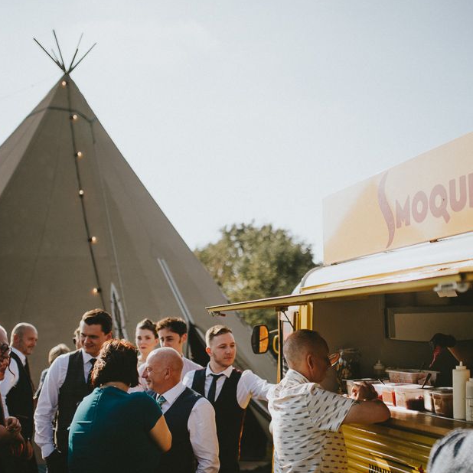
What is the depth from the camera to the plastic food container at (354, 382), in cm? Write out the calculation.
Opposite edges: (344, 387), (383, 387)
True size across the line of sight ≈ 24.8 cm
Size in pixels = 383 - 344 = 39 px
Focal length ≈ 520 px
Distance from the camera = focal length * true size / size in pixels = 520 * 24.8 / 39 = 330.7 cm
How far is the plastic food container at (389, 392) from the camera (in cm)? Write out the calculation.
Opposite edges: (373, 384), (403, 384)
True size across the line of sight ≈ 18.2 cm
Size in pixels = 403 - 373 = 30 px
Distance from the camera = focal length * true size / size in pixels = 520 * 18.2 / 30 = 315.5 cm
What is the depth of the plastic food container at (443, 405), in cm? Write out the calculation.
Opposite edges: (442, 389), (442, 416)
True size across the line of sight ≈ 14.5 cm
Size in pixels = 416 - 389 = 27 px
Distance from the camera = focal length * true size / size in pixels = 520 * 14.5 / 27 = 279.3 cm
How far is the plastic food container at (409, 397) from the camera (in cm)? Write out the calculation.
Opposite edges: (394, 397), (423, 397)
True size across the line of sight ≈ 16.3 cm
Size in pixels = 423 - 394 = 29 px
Distance from the camera = focal length * true size / size in pixels = 520 * 16.3 / 29 = 292.3 cm
